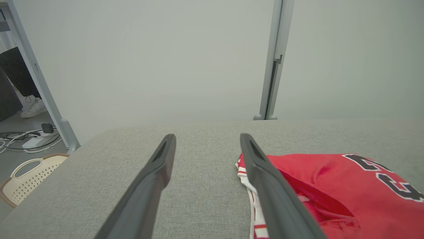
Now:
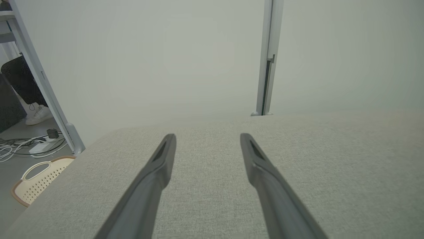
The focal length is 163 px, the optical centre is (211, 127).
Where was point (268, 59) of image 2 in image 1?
[275, 60]
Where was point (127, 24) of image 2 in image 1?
[126, 16]
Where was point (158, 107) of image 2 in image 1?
[157, 106]
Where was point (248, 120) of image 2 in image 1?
[251, 123]
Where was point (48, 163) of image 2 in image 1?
[40, 160]
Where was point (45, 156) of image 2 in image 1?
[39, 151]
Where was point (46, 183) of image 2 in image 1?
[37, 181]
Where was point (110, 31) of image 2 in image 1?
[108, 23]
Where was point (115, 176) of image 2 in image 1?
[105, 186]
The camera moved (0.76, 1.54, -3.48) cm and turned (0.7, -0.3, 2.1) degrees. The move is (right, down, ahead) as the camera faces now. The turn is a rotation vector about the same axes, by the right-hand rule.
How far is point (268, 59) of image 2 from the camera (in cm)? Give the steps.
In image 1: (275, 60)
Lens distortion: small
With the camera's turn undone = (275, 60) rotated by (-0.7, 0.3, -2.1) degrees = (273, 60)
Disparity in x = 273 - 268 = 5 px, too small to triangulate
Depth by eye: about 68.7 cm
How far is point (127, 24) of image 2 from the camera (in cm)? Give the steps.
In image 1: (126, 16)
Lens distortion: small
With the camera's turn undone = (126, 16) rotated by (-0.7, 0.3, -2.1) degrees = (124, 22)
Disparity in x = 124 - 127 = -3 px, too small to triangulate
Depth by eye: about 61.4 cm
